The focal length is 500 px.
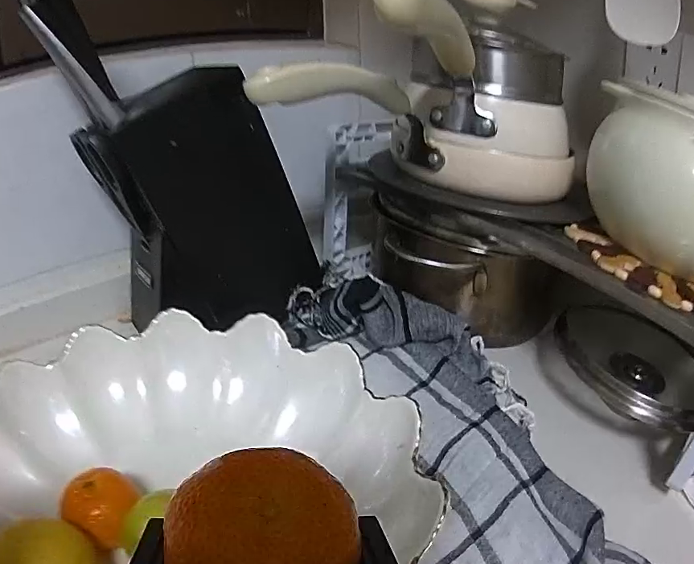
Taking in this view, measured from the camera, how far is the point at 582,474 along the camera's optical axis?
0.319 meters

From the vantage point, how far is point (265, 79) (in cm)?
30.5

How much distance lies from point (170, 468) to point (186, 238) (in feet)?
0.557

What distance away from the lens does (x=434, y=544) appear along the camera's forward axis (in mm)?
257

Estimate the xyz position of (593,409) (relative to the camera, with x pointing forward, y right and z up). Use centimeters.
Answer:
(38.7, 21.9, -9.7)

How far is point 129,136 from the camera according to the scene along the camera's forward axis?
12.07 inches

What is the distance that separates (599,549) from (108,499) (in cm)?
27.7

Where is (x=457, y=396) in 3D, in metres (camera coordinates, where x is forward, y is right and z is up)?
(0.368, 0.086, -0.084)

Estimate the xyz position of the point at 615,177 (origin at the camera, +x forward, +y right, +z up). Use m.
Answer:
(0.333, 0.203, 0.089)

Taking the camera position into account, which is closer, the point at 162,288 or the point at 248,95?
the point at 248,95

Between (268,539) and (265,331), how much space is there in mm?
245

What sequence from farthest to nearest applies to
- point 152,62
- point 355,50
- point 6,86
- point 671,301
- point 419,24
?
1. point 355,50
2. point 152,62
3. point 6,86
4. point 671,301
5. point 419,24

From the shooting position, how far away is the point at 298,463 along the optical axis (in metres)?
0.102

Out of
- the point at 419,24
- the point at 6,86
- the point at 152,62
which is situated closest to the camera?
the point at 419,24

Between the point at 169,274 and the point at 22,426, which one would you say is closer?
the point at 22,426

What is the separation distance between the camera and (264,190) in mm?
387

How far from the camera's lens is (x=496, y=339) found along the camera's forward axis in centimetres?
44.3

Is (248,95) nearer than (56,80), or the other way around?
(248,95)

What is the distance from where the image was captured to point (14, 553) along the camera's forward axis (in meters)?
0.164

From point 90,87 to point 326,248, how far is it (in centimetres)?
29.1

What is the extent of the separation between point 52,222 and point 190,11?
10.61 inches

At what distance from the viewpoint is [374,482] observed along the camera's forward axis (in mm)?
256

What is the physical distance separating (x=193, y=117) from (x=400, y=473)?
10.64 inches
